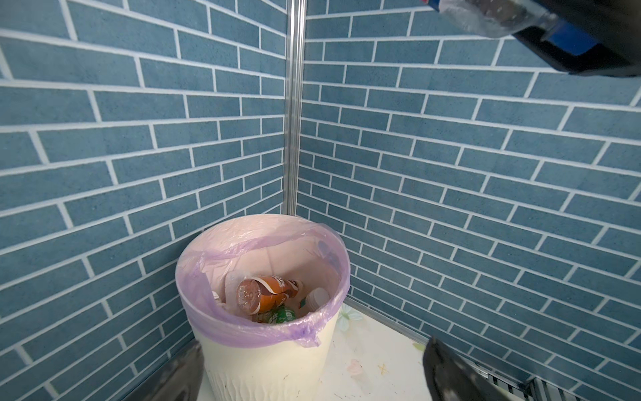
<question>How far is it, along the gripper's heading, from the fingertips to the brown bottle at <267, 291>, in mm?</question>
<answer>233 mm</answer>
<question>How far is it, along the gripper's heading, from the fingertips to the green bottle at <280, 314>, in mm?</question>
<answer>224 mm</answer>
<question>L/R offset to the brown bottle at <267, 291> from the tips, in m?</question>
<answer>left: 0.073 m</answer>
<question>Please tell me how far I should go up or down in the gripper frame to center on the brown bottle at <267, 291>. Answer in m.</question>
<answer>down: 0.190 m</answer>
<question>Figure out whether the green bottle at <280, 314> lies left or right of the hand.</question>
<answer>left</answer>
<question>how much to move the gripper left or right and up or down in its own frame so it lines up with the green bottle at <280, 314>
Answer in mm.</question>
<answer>left: 51 mm, down: 231 mm</answer>
